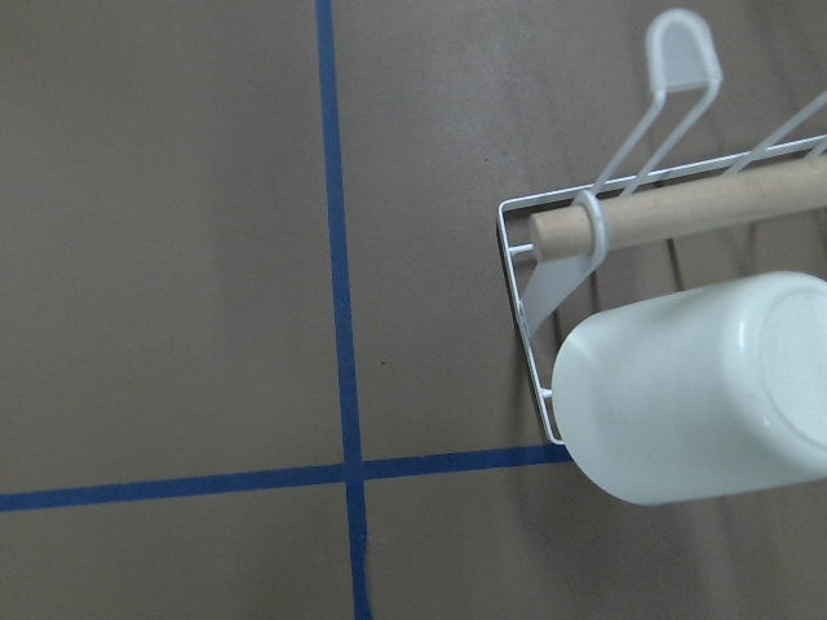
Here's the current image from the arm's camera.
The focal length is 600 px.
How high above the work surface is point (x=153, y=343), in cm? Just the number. 0.0
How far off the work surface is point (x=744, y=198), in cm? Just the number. 17.4
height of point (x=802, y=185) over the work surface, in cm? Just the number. 17.4
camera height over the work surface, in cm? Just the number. 32.8
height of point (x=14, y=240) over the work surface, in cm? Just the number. 0.0
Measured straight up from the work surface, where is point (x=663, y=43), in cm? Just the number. 15.7
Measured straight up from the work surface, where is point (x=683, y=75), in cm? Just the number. 15.7
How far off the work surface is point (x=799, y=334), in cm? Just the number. 15.8
